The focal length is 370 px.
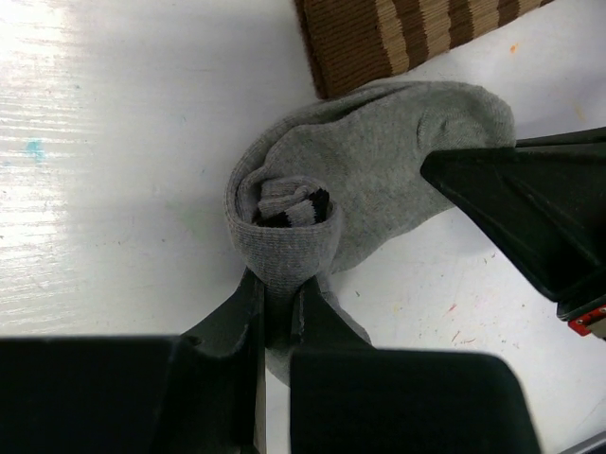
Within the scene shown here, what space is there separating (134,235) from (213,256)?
0.107 ft

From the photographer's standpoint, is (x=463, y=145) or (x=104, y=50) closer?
(x=104, y=50)

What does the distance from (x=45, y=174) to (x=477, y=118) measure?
0.555ft

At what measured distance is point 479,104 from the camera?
0.508 ft

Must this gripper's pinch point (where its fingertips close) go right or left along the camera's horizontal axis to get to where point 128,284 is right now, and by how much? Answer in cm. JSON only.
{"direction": "left", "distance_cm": 6.5}

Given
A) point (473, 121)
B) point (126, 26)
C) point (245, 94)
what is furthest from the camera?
point (473, 121)

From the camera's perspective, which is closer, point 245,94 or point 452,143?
point 245,94

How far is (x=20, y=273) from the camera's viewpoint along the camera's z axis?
0.133 meters

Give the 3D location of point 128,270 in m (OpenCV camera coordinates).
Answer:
(-0.070, 0.017, 0.148)

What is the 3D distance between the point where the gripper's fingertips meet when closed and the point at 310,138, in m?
0.054

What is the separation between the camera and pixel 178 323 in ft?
0.545

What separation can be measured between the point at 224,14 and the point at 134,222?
0.270 ft

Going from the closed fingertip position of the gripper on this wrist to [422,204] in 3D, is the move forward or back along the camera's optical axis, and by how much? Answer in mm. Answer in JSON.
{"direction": "forward", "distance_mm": 32}

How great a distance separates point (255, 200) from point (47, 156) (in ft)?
0.231

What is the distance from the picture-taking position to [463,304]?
0.242 metres

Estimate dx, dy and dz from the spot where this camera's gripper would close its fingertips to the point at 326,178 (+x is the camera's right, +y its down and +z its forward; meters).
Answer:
(0.016, -0.039, 0.006)

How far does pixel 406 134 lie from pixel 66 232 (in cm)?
13.9

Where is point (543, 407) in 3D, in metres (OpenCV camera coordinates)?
(0.233, 0.172, 0.354)

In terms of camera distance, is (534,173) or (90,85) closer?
(90,85)

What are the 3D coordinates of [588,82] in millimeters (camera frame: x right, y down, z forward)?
(162, -83, 207)

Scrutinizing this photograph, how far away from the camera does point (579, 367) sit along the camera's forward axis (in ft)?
1.151

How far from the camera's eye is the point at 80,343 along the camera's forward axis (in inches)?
1.33

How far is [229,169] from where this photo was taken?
0.486 feet

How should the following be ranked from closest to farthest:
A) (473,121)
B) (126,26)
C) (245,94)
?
(126,26), (245,94), (473,121)

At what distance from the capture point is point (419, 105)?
0.506 feet

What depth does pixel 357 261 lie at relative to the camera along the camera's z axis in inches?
7.20

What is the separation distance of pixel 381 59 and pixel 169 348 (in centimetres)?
13.9
